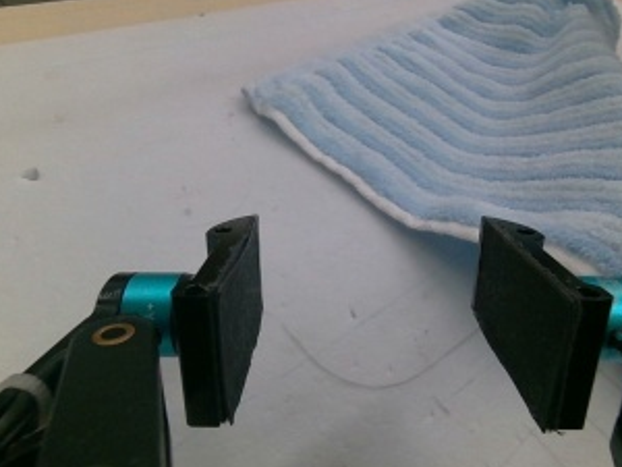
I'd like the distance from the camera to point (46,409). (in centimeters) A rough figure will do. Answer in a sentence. The depth of point (46,409) is 7cm.
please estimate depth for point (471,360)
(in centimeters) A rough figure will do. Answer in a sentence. The camera is separated from point (471,360) by 15cm.
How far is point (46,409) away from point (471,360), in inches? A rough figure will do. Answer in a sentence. As the crow flies, point (46,409) to point (471,360) is 5in.
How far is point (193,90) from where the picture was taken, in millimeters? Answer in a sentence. Point (193,90) appears at a camera distance of 219mm.
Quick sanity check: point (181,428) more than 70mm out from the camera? yes
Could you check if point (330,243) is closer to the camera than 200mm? yes
